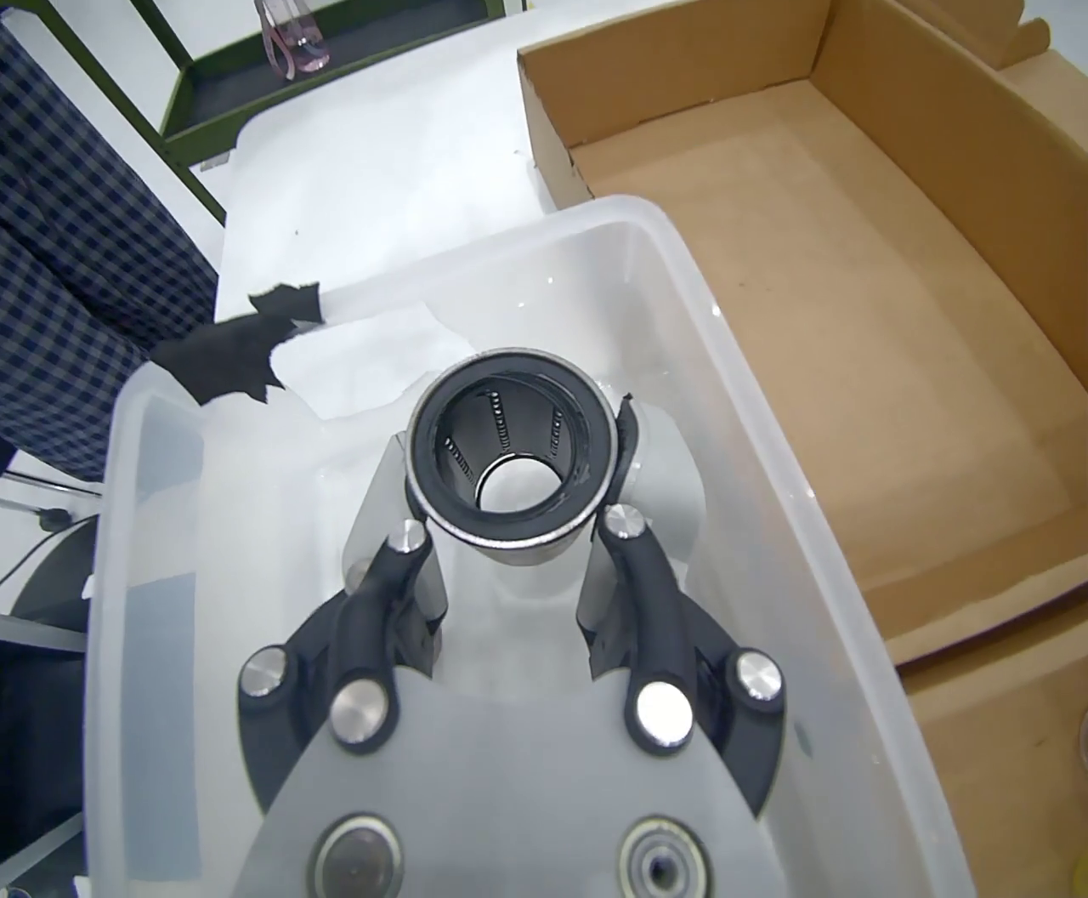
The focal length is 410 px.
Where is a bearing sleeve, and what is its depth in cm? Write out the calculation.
Location: (512, 529)
Edge pixels: (411, 415), (610, 484)
Size in the image = √((610 − 411)² + (484 − 415)²) = 211 px
True size ≈ 5.3 cm
Depth = focal length × true size ÷ size in the image = 410 × 5.3 ÷ 211 = 10.3 cm
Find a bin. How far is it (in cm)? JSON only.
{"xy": [728, 345], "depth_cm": 10.3}
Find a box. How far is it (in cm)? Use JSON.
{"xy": [851, 281], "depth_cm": 20.3}
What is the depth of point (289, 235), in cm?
30.6
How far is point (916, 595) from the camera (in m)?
0.150
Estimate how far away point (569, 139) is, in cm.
26.8
